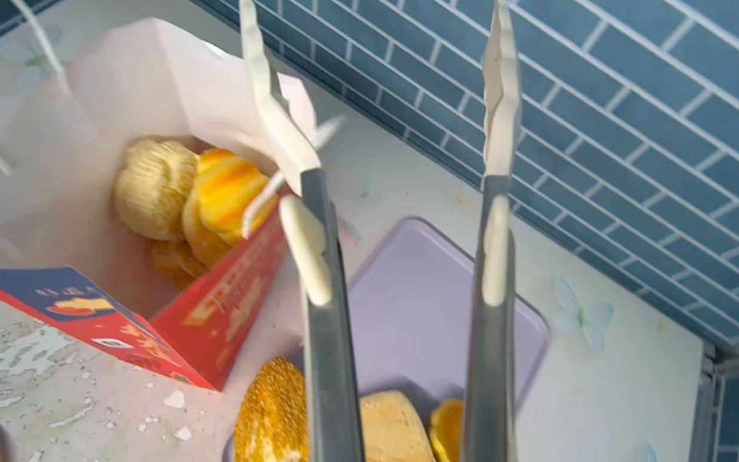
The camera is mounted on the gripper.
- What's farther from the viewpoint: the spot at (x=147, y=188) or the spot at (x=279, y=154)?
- the spot at (x=147, y=188)
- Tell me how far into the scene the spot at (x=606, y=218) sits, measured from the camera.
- 22.6 inches
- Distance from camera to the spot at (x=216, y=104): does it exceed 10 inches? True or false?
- true
